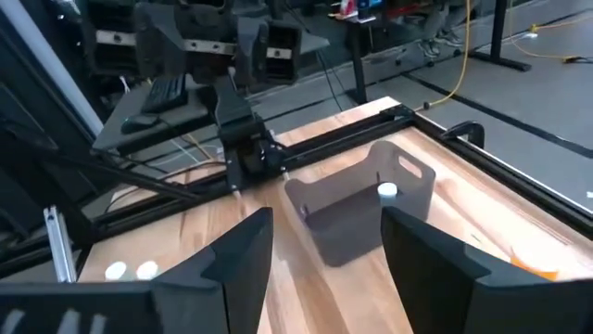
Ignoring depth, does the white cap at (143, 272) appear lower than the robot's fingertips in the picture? yes
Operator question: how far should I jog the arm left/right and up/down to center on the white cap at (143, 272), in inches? left by 9.2, then down by 8.9
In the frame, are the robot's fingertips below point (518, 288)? no
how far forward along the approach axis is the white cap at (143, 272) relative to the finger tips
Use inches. 9.4
